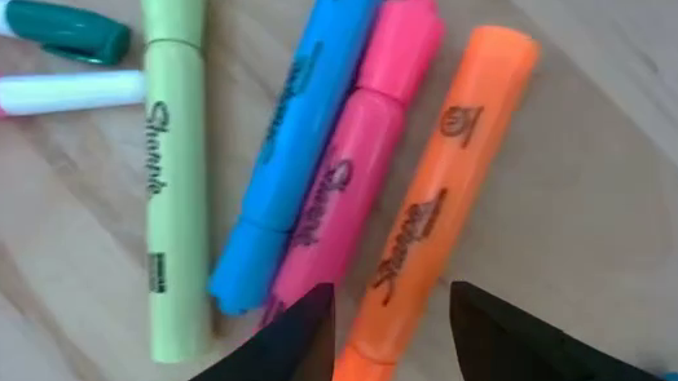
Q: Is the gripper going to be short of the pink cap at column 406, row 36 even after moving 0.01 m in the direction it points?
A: Yes
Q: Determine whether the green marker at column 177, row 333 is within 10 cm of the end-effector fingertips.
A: Yes
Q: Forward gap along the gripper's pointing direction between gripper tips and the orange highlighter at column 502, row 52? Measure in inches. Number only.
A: 0.7
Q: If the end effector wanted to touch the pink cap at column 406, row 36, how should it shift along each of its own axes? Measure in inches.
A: right: 0.2 / up: 2.5 / forward: 0.9
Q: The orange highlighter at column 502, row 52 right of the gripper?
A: Yes
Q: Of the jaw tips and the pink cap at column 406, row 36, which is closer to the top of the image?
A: The pink cap at column 406, row 36
